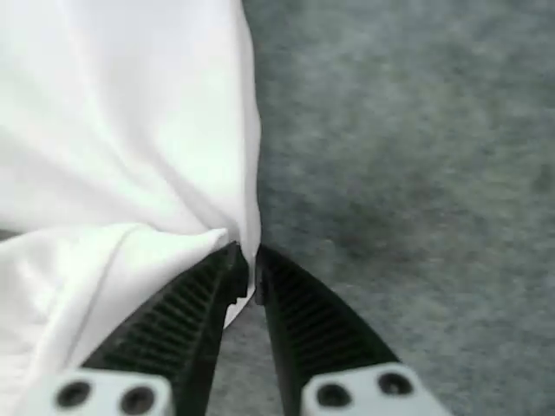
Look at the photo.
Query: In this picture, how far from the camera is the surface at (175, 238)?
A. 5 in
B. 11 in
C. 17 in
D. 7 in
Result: A.
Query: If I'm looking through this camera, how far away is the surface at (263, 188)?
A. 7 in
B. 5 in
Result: B.
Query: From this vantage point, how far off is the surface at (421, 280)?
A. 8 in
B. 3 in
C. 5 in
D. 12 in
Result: C.
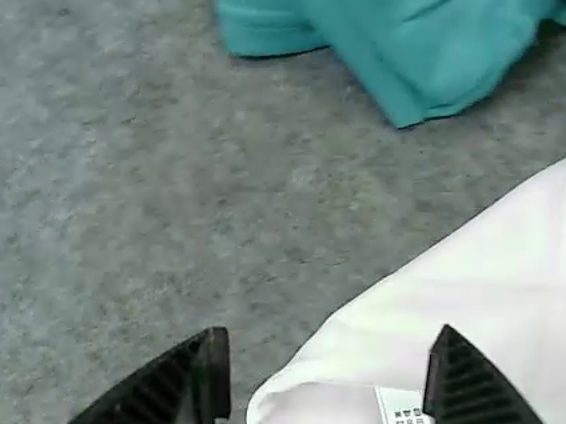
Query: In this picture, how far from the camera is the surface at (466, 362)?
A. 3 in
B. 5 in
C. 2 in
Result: B.
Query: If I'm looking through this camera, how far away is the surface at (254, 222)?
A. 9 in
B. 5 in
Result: A.
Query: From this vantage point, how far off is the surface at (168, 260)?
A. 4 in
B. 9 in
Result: B.
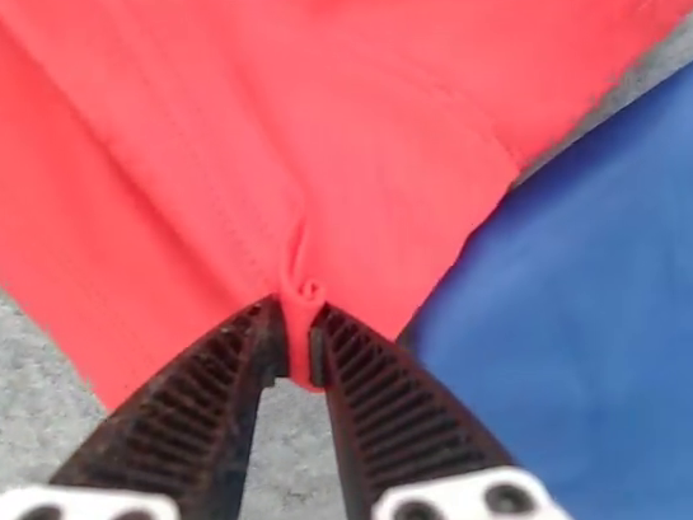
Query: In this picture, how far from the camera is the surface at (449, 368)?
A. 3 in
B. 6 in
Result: B.
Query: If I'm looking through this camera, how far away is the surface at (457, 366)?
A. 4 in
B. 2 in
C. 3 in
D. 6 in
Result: D.
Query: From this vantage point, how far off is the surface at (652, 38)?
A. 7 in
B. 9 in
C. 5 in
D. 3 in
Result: A.
